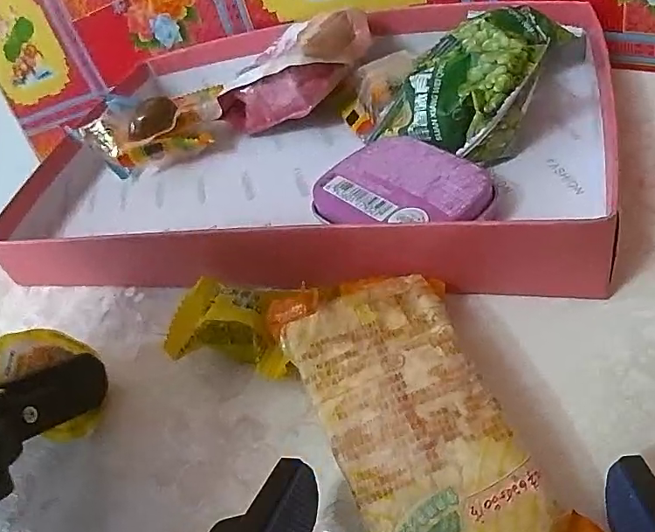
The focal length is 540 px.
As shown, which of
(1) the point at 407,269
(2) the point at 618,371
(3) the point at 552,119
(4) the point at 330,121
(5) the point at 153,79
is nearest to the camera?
(2) the point at 618,371

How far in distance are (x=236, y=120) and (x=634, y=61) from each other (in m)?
0.209

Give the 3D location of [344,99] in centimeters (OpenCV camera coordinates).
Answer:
(0.6, -8.1, 25.5)

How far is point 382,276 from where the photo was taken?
0.159 meters

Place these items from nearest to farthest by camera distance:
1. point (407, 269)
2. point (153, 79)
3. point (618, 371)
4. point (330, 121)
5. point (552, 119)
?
point (618, 371)
point (407, 269)
point (552, 119)
point (330, 121)
point (153, 79)

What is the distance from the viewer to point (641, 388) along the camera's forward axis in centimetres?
12.1

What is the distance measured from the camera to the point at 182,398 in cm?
16.7

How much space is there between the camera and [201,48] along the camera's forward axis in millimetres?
328

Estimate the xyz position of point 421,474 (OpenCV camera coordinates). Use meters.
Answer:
(0.019, 0.044, 0.107)

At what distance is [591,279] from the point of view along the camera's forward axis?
14.0cm

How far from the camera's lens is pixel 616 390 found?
0.123 meters

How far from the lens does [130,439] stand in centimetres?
16.5

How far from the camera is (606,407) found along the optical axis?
0.121m

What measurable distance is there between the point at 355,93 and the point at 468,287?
0.130 m

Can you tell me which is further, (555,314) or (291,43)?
(291,43)

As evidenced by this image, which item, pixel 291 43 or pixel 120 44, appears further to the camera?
pixel 120 44

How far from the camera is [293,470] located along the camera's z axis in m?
0.107

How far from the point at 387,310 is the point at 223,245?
0.061 m

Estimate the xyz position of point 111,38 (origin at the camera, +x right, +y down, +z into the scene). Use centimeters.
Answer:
(-16.9, -16.7, 35.3)

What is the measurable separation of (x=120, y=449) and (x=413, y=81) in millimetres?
171

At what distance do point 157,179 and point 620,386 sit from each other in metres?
0.240

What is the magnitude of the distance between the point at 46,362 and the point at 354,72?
18.5cm

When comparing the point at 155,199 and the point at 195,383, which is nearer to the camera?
the point at 195,383
